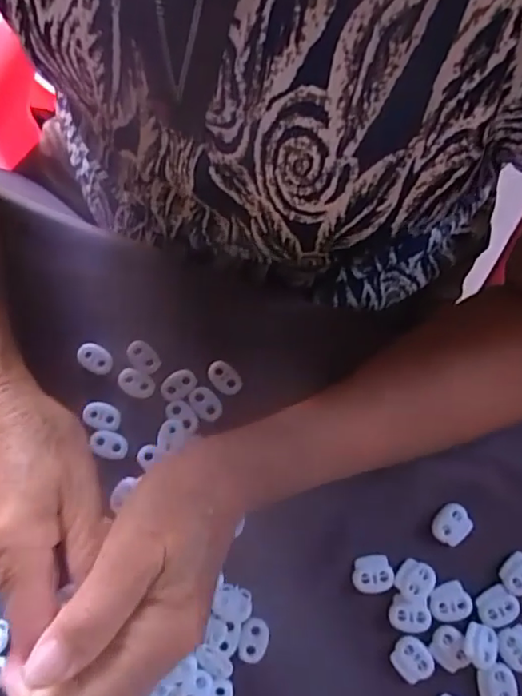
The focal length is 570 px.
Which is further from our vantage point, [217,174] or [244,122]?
[217,174]

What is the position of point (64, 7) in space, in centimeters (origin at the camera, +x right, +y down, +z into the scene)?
(-7.9, -13.6, 23.1)

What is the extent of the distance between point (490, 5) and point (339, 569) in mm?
266

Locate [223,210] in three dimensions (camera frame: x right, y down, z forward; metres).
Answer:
(-0.020, -0.073, 0.308)

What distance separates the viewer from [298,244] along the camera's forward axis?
0.998 ft

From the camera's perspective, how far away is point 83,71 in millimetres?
263

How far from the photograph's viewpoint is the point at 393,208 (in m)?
0.258

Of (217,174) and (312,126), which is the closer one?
(312,126)

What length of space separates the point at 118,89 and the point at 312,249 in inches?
4.83

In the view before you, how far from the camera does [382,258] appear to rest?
39.3cm

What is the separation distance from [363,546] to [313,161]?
0.209 meters

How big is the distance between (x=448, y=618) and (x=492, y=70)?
10.55 inches

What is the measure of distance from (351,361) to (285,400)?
0.199 ft

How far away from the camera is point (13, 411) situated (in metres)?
0.260

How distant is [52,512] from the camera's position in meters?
0.238

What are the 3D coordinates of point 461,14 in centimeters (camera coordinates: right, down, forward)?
(5.9, -9.8, 17.9)

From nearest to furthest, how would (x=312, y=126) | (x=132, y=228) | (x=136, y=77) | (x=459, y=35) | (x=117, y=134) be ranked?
(x=459, y=35)
(x=312, y=126)
(x=136, y=77)
(x=117, y=134)
(x=132, y=228)

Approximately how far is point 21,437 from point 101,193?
0.219 metres

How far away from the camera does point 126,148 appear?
0.997 feet

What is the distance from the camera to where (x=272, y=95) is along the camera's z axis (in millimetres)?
215

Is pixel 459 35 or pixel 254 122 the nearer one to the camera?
pixel 459 35

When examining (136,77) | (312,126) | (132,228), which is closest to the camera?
(312,126)

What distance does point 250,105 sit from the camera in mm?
226
